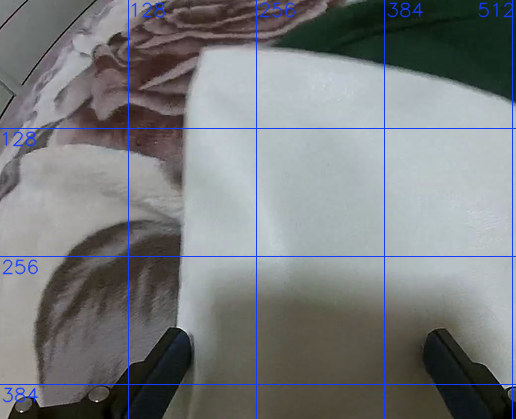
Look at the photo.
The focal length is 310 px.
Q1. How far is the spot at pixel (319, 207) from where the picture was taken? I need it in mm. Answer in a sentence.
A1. From the lens, the spot at pixel (319, 207) is about 134 millimeters away.

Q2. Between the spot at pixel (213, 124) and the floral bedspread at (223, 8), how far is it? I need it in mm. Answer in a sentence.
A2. The actual distance between the floral bedspread at (223, 8) and the spot at pixel (213, 124) is close to 292 millimeters.

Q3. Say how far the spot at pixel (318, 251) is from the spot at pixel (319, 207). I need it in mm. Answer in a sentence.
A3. The spot at pixel (318, 251) and the spot at pixel (319, 207) sit about 20 millimeters from each other.

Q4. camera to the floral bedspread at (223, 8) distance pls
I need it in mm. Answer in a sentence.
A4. The distance from the camera to the floral bedspread at (223, 8) is 343 millimeters.

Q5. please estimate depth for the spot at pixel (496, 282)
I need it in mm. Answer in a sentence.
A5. Relative to the camera, the spot at pixel (496, 282) sits at a depth of 102 millimeters.

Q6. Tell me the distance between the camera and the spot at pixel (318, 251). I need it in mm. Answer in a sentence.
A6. The distance between the lens and the spot at pixel (318, 251) is 128 millimeters.

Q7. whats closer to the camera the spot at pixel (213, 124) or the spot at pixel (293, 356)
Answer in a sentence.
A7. Between the spot at pixel (213, 124) and the spot at pixel (293, 356), the one that comes first in depth is the spot at pixel (293, 356).

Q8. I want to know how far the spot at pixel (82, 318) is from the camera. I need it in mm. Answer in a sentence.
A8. The spot at pixel (82, 318) lies at roughly 191 millimeters from the camera.

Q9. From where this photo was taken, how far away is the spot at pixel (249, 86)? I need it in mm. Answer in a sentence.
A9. Measured from the camera, the spot at pixel (249, 86) is 159 millimeters away.

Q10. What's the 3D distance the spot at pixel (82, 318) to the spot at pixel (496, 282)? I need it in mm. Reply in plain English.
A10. Straight-line distance, the spot at pixel (82, 318) to the spot at pixel (496, 282): 261 millimeters.

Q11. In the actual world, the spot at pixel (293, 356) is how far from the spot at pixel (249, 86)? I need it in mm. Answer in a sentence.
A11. From the spot at pixel (293, 356) to the spot at pixel (249, 86) it is 137 millimeters.

